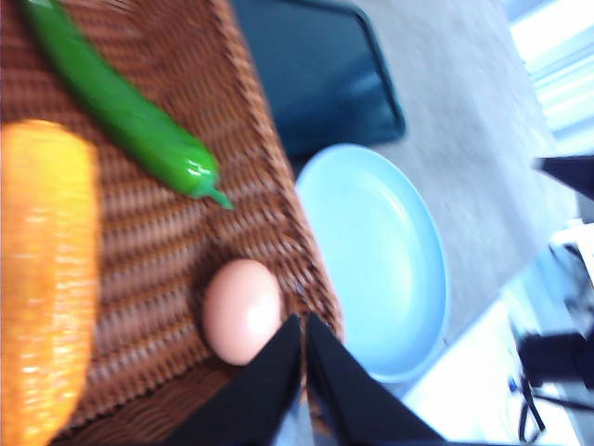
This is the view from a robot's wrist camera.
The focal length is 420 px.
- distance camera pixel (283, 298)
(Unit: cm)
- Looks like 26.3 cm.
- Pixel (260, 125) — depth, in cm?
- Roughly 25.9 cm from the viewpoint.
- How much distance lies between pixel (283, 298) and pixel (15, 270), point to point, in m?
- My estimate is 0.143 m.
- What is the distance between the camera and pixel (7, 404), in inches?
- Around 5.7 in.
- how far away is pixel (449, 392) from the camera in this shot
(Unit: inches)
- Maybe 16.3 in.
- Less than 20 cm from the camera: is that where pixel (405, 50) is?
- No.
